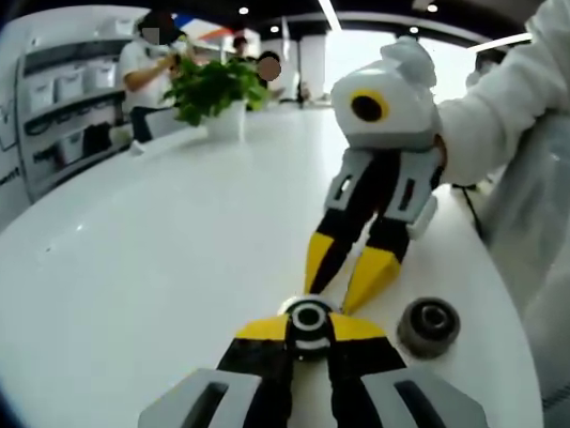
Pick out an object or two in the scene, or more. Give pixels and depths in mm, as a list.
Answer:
- potted plant [212,89]: 591 mm

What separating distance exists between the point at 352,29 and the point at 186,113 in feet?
16.291

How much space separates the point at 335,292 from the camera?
16.0 centimetres

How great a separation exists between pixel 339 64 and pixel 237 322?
523.5 centimetres

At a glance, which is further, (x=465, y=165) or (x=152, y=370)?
(x=465, y=165)

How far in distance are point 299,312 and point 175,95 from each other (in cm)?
73.7

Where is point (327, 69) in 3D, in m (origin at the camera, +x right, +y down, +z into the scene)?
(0.874, -3.164, 4.168)

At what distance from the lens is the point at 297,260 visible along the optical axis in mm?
195

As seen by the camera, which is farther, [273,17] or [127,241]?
[273,17]

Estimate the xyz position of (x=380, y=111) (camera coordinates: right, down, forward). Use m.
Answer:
(0.062, -0.068, 0.131)

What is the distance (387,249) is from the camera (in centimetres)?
12.7

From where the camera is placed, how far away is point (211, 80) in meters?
0.571

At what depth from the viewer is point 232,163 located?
46.8 centimetres

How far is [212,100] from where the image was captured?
61.1 cm

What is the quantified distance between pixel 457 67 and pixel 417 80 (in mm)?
5462

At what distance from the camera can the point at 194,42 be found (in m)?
2.133

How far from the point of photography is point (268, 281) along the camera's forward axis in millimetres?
176

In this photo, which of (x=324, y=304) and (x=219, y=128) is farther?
(x=219, y=128)
